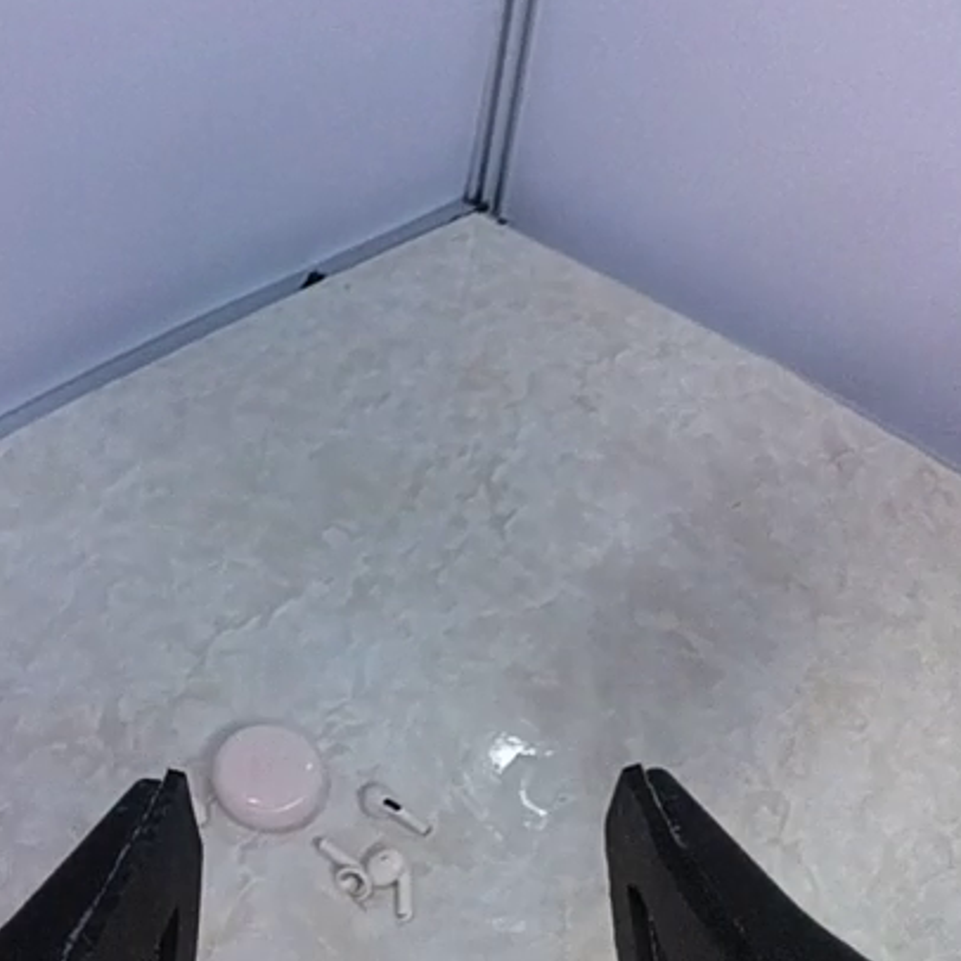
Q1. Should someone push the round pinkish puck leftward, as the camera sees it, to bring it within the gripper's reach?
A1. no

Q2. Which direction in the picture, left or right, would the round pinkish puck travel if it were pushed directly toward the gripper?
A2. right

